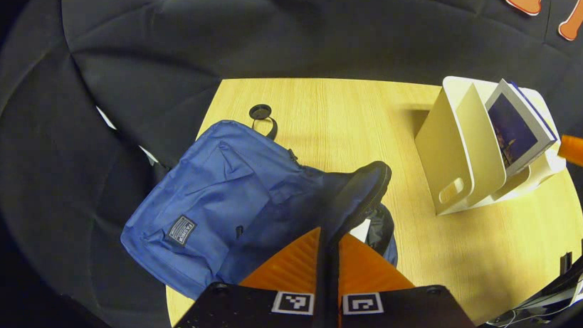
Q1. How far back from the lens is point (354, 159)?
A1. 47.5 cm.

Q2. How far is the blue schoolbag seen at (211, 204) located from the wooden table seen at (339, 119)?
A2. 36.7 cm.

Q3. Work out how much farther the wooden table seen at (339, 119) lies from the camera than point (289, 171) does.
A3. 15.8 cm.

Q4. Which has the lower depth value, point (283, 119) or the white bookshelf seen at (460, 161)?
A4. The white bookshelf seen at (460, 161).

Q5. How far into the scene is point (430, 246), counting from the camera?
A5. 36.0 cm.

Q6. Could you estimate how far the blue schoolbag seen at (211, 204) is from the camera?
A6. 32.6 cm.

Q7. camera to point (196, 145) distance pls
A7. 35.8 cm.

